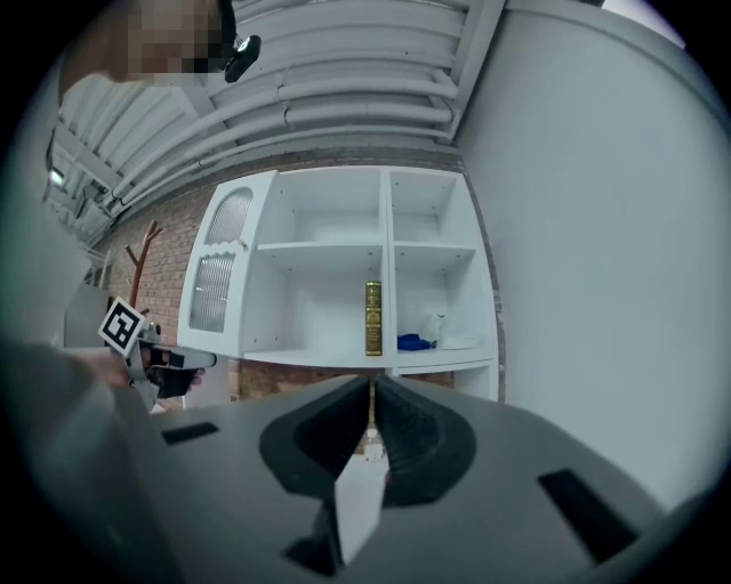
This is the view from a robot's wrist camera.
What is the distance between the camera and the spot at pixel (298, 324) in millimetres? 651 mm.
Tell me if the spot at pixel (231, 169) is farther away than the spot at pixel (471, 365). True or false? True.
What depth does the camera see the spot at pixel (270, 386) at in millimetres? 656 mm.
